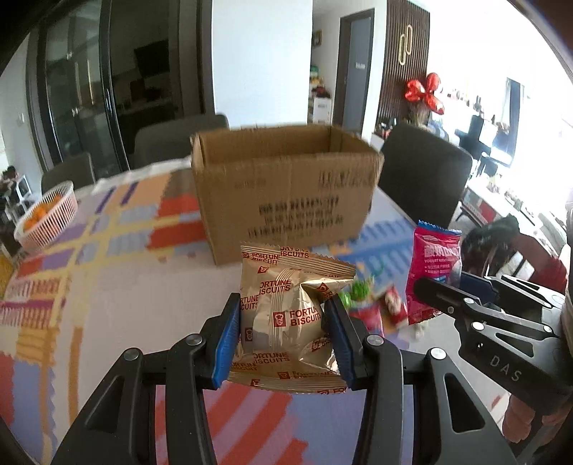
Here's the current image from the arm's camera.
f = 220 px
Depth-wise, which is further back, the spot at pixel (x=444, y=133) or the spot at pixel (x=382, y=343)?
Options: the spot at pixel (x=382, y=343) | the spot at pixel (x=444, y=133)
the spot at pixel (x=444, y=133)

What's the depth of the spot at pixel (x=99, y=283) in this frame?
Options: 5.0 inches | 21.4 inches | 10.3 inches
10.3 inches

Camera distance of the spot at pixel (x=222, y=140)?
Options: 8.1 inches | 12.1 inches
12.1 inches

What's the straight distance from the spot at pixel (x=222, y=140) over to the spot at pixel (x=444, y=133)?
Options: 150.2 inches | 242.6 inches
150.2 inches

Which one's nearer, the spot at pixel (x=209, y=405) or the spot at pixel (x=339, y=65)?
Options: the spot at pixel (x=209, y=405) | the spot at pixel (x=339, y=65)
the spot at pixel (x=209, y=405)

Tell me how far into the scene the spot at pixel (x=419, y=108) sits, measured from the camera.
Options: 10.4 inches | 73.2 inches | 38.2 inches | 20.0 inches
73.2 inches

